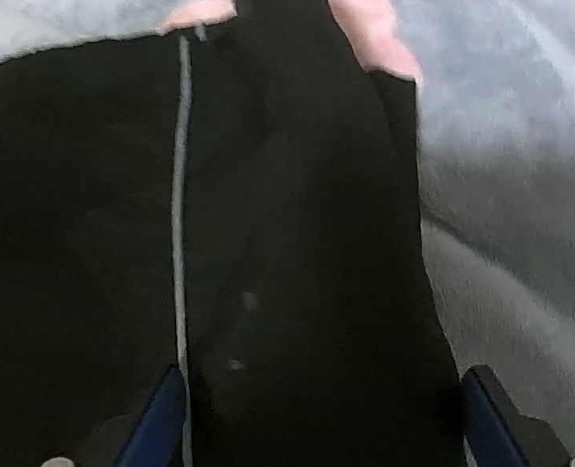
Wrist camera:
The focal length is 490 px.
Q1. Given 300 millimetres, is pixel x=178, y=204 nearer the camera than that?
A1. Yes

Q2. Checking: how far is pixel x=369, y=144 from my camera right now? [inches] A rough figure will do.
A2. 6 inches

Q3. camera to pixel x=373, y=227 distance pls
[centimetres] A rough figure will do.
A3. 13 centimetres

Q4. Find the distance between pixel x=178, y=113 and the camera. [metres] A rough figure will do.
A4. 0.17 metres

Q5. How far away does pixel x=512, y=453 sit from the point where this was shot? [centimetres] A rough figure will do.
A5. 8 centimetres

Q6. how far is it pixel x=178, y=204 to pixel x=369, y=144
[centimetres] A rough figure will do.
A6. 6 centimetres

